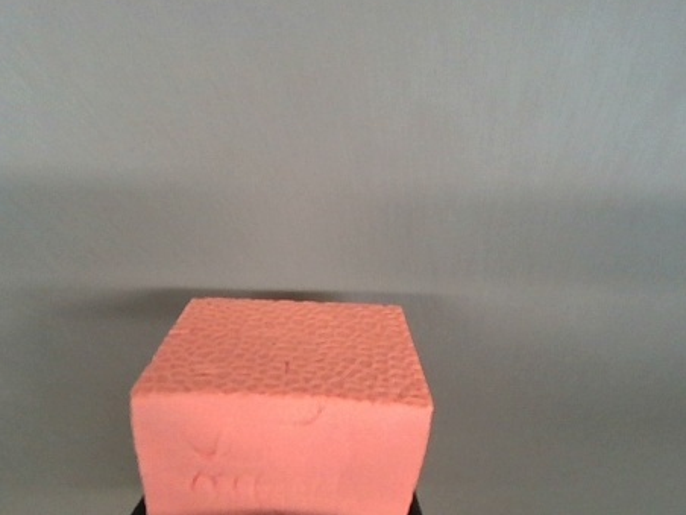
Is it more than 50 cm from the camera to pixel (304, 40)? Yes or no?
no
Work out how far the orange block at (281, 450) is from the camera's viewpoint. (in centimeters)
11.3 cm
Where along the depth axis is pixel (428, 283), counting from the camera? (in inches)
8.0 in
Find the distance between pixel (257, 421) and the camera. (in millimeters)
111 mm
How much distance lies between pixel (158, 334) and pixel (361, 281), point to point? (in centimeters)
7.2 cm
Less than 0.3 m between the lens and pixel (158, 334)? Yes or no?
yes
